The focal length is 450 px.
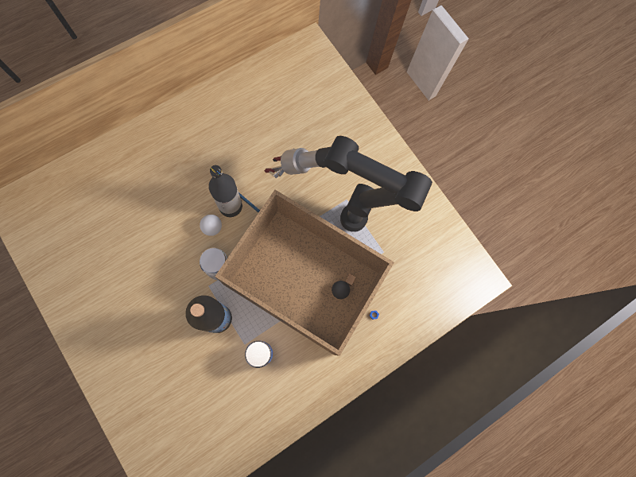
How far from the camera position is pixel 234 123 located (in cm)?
153.3

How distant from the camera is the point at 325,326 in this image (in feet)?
4.55

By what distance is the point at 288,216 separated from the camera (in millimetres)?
1442

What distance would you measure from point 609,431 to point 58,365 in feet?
8.59

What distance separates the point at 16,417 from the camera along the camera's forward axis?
2032mm

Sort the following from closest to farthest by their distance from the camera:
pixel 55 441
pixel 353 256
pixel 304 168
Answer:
pixel 304 168 → pixel 353 256 → pixel 55 441

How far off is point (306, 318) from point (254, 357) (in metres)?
0.21

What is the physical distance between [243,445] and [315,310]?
0.43 m

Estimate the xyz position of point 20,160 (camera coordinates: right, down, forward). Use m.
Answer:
(-0.905, -0.238, 1.375)

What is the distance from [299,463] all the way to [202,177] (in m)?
0.95

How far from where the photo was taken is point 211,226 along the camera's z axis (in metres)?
1.38

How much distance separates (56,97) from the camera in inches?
49.03

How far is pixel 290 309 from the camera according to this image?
139.2 cm

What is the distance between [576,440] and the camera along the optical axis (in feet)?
7.05

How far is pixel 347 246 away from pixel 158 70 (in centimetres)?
79.0

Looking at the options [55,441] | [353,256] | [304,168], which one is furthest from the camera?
[55,441]

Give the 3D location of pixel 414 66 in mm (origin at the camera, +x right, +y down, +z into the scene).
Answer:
(526, -938, 2468)

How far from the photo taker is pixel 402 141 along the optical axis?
1553 millimetres

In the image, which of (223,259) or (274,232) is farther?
(274,232)

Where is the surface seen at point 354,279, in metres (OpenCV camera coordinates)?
(0.116, 0.129, 1.426)

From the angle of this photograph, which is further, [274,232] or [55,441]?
[55,441]

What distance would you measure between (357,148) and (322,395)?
2.383ft
